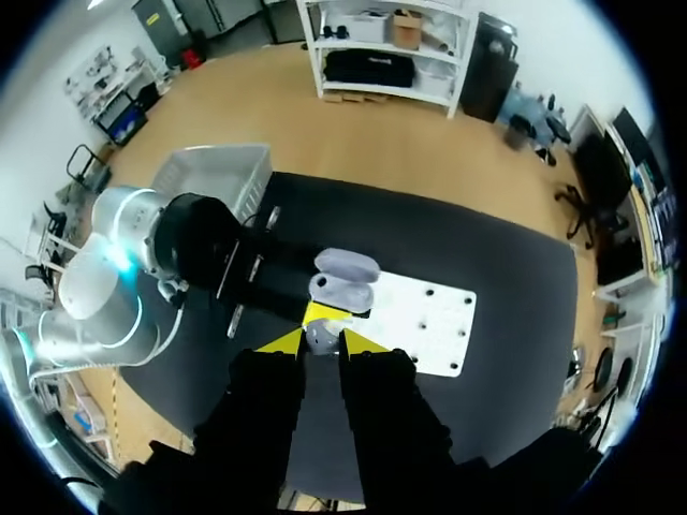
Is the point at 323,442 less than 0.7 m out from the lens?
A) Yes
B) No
A)
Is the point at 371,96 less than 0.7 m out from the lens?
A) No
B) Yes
A)
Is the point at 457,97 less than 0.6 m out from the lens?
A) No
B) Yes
A)
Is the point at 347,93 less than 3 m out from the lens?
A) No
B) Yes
B)
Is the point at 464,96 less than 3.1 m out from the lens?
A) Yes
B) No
A)
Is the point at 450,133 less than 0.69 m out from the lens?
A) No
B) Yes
A)
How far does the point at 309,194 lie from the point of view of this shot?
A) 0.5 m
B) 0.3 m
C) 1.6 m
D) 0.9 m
A)
